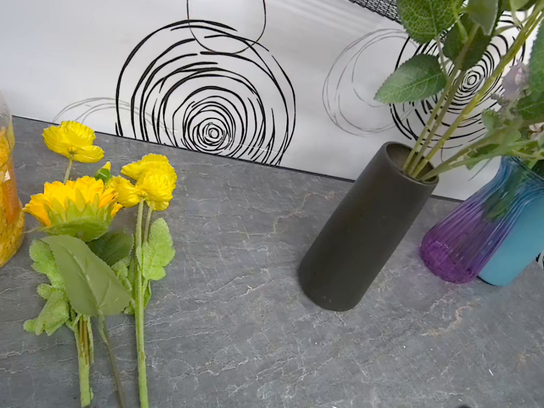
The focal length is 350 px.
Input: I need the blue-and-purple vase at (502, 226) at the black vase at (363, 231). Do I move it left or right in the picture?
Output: left
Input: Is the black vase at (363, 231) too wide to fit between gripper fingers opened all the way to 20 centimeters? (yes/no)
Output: no
